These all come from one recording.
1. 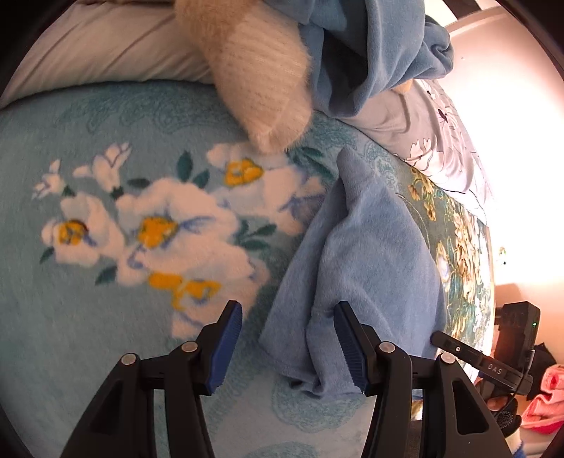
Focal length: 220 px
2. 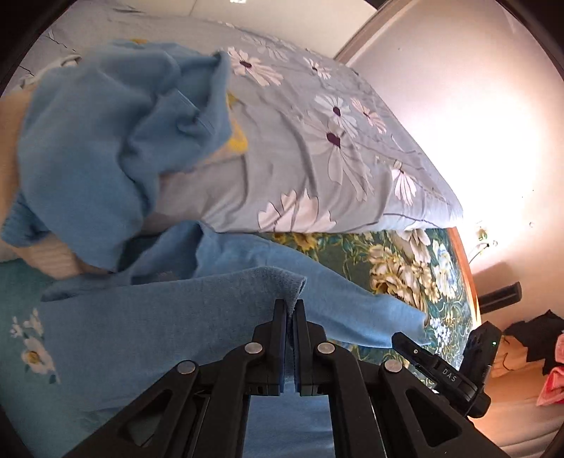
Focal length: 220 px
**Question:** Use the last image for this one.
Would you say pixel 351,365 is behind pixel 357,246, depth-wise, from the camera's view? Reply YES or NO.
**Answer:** NO

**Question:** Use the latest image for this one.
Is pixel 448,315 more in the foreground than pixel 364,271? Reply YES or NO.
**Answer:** NO

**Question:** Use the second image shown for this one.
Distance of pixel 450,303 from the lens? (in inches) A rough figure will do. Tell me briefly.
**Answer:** 19 inches.

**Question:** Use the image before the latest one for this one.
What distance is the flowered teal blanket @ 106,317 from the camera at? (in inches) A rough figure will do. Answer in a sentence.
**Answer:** It's about 4 inches away.

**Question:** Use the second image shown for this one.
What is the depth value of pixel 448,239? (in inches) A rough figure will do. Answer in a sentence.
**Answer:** It's about 25 inches away.

